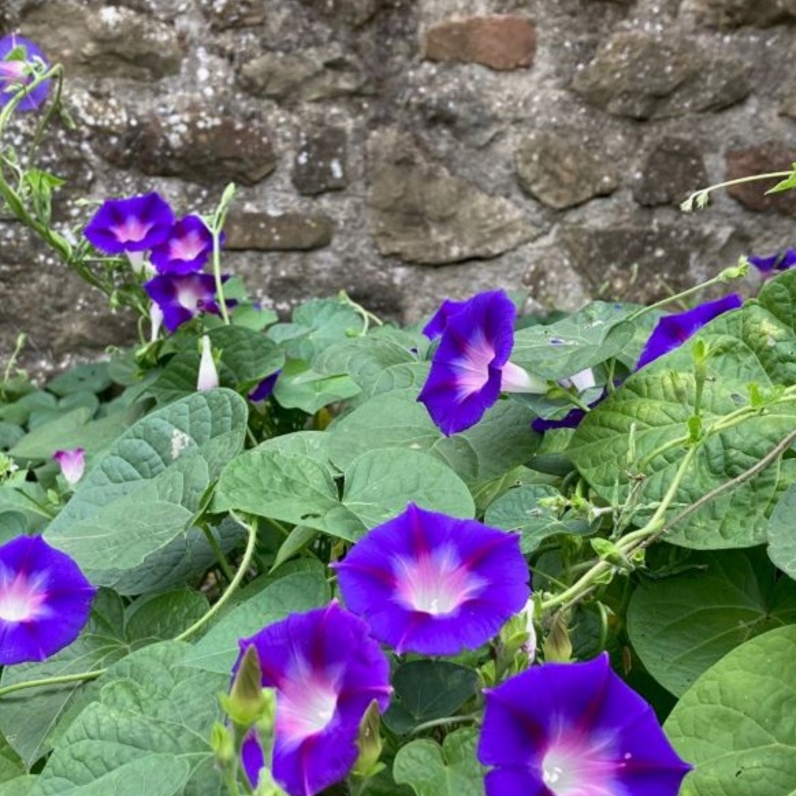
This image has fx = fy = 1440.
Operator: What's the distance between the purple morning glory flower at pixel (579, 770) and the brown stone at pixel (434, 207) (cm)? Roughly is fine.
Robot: approximately 100 centimeters
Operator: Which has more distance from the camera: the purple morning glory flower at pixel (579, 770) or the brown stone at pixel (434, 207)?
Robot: the brown stone
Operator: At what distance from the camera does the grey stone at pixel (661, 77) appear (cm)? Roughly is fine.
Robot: approximately 139 centimeters
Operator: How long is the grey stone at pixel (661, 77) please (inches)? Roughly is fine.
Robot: approximately 7 inches
